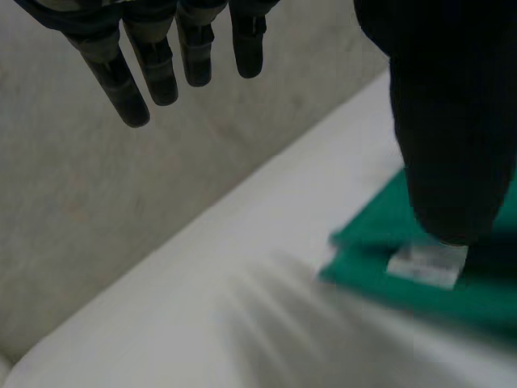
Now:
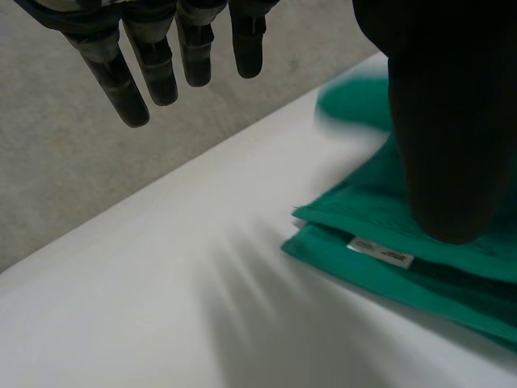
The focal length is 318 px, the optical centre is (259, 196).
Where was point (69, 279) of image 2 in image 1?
[99, 351]
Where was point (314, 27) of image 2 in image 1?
[311, 62]
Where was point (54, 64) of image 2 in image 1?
[67, 133]
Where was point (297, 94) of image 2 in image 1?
[305, 128]
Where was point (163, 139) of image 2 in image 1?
[179, 190]
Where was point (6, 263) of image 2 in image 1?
[31, 343]
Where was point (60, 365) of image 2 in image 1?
out of view
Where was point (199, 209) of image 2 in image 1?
[230, 256]
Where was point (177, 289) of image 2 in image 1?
[224, 348]
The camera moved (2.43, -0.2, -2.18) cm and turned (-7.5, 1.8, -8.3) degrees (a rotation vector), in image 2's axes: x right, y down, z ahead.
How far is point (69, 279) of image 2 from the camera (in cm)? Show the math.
Same point in image 1: (99, 351)
Lens distortion: small
Corrected for the turn = (99, 351) rotated by (7.5, -1.8, 8.3) degrees = (77, 281)
Disparity in x = 77 - 69 = 8 px, too small to triangulate
Depth ≈ 44.6 cm
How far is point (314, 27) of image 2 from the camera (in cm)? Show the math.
Same point in image 1: (311, 62)
Lens distortion: small
Corrected for the turn = (311, 62) rotated by (7.5, -1.8, 8.3) degrees = (327, 20)
Disparity in x = 327 - 314 = 13 px
Pixels from centre = 327 - 259 = 68 px
Depth = (focal length · move right - pixels from centre · move ahead) / disparity = (318 · 2.43 - 68 · (-2.18)) / 13 = (772.74 - (-148.24)) / 13 = 920.98 / 13 = 70.8 cm
